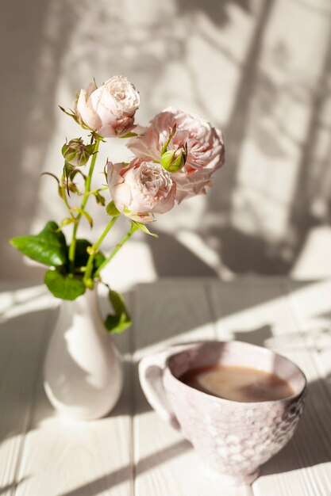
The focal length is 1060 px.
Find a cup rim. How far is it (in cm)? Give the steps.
Position in the image: (234, 401)
Edge pixels: (166, 360), (305, 387)
Span in the image = √((305 - 166)² + (387 - 360)²) = 142 px
True span ≈ 10.3 cm
Distance = focal length × true span / span in the image = 1060 × 10.3 / 142 = 76.9 cm
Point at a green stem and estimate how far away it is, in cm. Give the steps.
Position in the image: (82, 207)
Edge pixels: (71, 271), (98, 139)
Span in the image = √((98 - 71)² + (271 - 139)²) = 135 px
True span ≈ 10.8 cm
Distance = focal length × true span / span in the image = 1060 × 10.8 / 135 = 84.8 cm
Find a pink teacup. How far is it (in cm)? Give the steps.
Position in the image: (220, 417)
Edge pixels: (142, 360), (286, 442)
Span in the image = √((286 - 142)² + (442 - 360)²) = 166 px
True span ≈ 12.4 cm
Distance = focal length × true span / span in the image = 1060 × 12.4 / 166 = 79.2 cm
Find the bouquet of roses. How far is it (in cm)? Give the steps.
Position in the image: (125, 185)
Edge pixels: (51, 290), (170, 109)
Span in the image = √((170 - 51)² + (290 - 109)²) = 217 px
True span ≈ 15.6 cm
Distance = focal length × true span / span in the image = 1060 × 15.6 / 217 = 76.2 cm
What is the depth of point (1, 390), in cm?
93.6
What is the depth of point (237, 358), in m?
0.844
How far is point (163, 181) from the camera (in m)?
0.729
